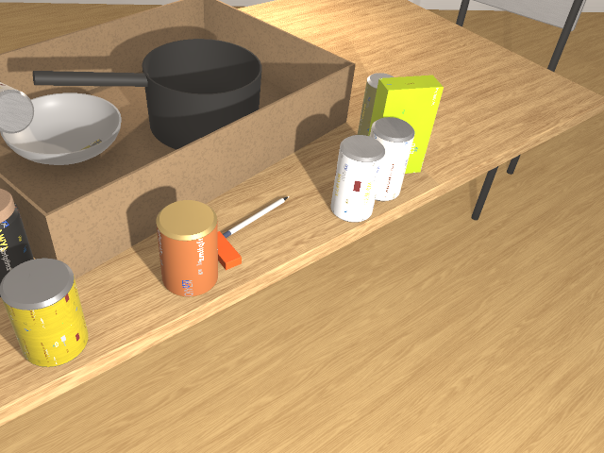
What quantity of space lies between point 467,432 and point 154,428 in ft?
2.670

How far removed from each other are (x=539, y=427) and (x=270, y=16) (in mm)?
1287

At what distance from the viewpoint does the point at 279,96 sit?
1.170 meters

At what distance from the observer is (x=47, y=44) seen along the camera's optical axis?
1015 mm

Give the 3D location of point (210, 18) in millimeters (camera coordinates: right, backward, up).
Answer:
(-191, -1241, 437)

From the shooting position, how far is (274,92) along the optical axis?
1182 millimetres

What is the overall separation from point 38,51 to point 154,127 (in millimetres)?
235

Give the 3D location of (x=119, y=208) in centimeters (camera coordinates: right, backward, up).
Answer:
(-24.0, -77.6, 2.4)

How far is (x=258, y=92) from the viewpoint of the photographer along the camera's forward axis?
1007mm

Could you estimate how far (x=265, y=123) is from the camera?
93.0cm

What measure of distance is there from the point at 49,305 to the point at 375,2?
1279 mm

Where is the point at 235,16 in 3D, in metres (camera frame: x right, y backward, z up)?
(-0.134, -1.189, 0.423)

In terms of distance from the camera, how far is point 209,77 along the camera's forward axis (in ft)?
3.676

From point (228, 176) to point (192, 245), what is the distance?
0.789ft

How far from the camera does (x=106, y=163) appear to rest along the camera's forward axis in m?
0.963

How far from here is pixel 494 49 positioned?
143.1 cm

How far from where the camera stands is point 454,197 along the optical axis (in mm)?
2308
